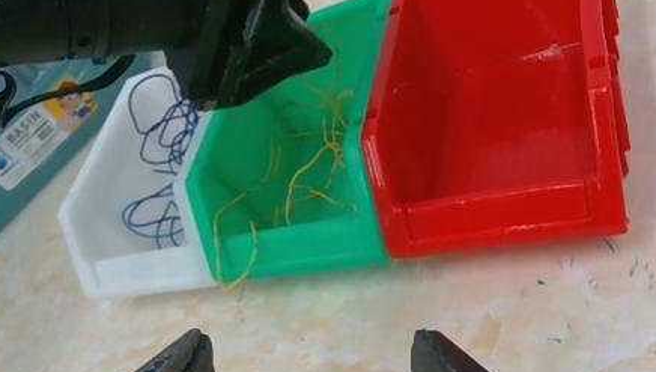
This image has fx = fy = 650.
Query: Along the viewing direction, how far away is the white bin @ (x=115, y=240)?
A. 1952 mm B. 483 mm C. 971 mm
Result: B
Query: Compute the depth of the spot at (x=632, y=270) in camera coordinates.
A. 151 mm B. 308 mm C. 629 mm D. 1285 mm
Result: B
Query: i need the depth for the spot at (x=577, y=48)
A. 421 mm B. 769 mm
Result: A
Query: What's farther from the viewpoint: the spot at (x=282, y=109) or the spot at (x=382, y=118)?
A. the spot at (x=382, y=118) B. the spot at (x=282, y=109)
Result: B
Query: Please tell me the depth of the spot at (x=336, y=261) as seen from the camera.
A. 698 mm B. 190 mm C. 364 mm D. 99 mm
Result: C
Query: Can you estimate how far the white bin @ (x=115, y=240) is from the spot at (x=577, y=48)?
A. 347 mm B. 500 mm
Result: A
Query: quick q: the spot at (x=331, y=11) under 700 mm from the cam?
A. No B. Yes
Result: B
